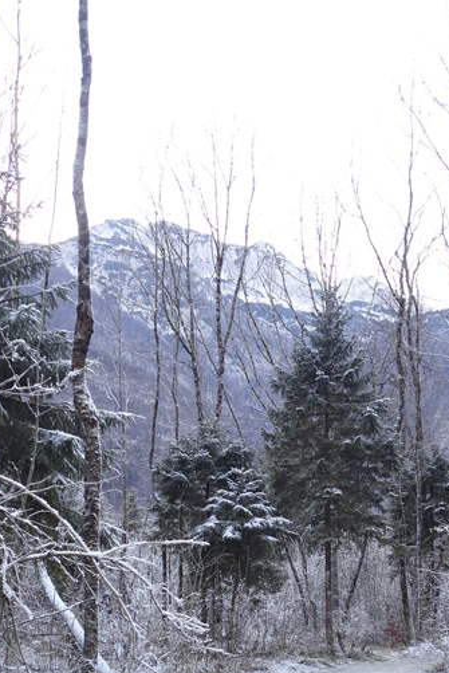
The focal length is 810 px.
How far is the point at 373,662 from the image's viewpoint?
19.4 meters

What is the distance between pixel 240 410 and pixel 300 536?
43533mm

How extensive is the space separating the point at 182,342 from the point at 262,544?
988 cm

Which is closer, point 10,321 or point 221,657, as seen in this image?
point 10,321

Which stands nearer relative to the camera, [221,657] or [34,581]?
[34,581]

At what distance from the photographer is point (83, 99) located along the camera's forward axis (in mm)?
8372

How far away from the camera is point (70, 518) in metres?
8.61

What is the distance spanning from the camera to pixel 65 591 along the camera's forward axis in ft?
27.6

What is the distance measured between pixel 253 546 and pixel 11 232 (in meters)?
9.36

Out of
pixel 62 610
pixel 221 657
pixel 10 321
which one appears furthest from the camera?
pixel 221 657

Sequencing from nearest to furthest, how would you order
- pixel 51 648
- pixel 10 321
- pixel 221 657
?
pixel 51 648 < pixel 10 321 < pixel 221 657

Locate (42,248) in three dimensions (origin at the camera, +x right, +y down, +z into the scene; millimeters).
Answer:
(-2110, -943, 10350)

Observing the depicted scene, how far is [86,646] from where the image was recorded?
22.5 ft

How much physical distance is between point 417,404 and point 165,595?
20040 mm

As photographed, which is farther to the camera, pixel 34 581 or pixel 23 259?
pixel 23 259

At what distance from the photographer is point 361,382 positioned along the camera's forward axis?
21.8 meters

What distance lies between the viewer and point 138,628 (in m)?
4.93

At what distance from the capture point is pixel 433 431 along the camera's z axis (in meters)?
33.0

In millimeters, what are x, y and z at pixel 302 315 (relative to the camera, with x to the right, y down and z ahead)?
(2469, -543, 25745)

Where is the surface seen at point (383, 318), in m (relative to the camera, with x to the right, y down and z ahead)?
(6.47, -0.64, 32.90)

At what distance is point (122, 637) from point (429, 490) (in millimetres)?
20477

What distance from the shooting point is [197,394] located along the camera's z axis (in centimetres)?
2276

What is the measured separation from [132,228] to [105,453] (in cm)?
2283
